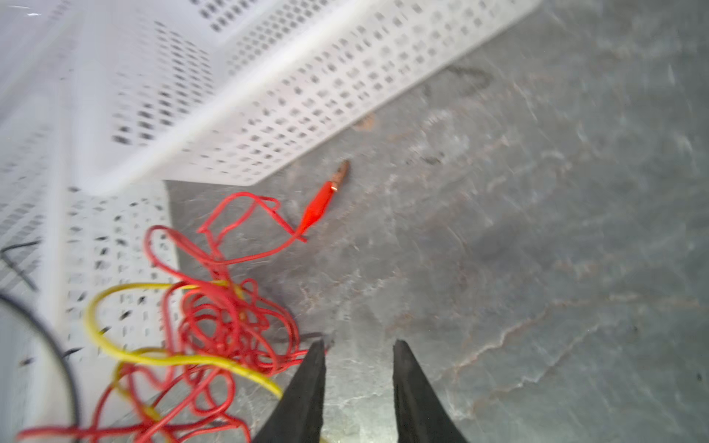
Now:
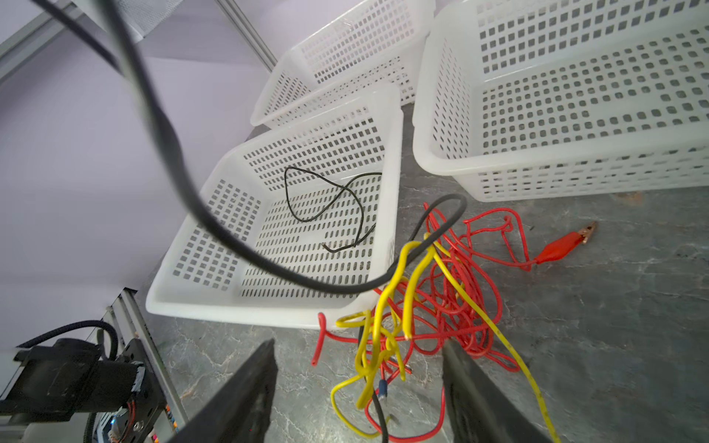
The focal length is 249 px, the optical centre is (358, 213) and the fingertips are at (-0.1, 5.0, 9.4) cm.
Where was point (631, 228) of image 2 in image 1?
[373, 153]
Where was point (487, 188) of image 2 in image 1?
[238, 166]
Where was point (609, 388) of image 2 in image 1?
[393, 322]
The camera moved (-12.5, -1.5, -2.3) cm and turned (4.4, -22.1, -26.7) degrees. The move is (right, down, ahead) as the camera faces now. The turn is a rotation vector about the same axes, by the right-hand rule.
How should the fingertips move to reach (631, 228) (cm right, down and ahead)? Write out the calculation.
Same point in image 1: (373, 153)
Lens distortion: small
With the camera's turn undone = (373, 153) rotated by (-4.4, 22.1, 26.7) degrees = (497, 205)
Shift in x = 497 - 631 = -134 px
Pixels from centre = 497 - 358 = 139 px
Depth = (focal length * move right - pixels from centre * move ahead) / shift = (249 * (-12.5) - 139 * (-2.3)) / (-134) = (-3112.5 - (-319.7)) / (-134) = -2792.8 / (-134) = 20.8 cm
Right of the camera = (x - centre x) * depth / focal length = (631 - 358) * 20.8 / 249 = 22.8 cm
Down from the camera = (y - centre y) * depth / focal length = (228 - 213) * 20.8 / 249 = 1.3 cm
Offset = (right, down, depth) - fingertips = (22.8, 1.3, 20.8) - (-0.1, 5.0, 9.4) = (22.9, -3.7, 11.4) cm
Between the fingers? no
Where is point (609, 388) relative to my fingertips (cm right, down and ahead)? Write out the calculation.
Same point in image 1: (393, 322)
Lens distortion: small
With the camera's turn undone = (393, 322) rotated by (-4.4, 22.1, 26.7) degrees = (432, 386)
Shift in x = 432 - 609 = -177 px
Pixels from centre = 432 - 358 = 74 px
Depth = (focal length * move right - pixels from centre * move ahead) / shift = (249 * (-12.5) - 74 * (-2.3)) / (-177) = (-3112.5 - (-170.2)) / (-177) = -2942.3 / (-177) = 16.6 cm
Right of the camera: about 16.8 cm
Down from the camera: about 11.0 cm
Offset = (right, down, depth) - fingertips = (16.8, 11.0, 16.6) - (-0.1, 5.0, 9.4) = (16.9, 6.0, 7.2) cm
Between the fingers? no
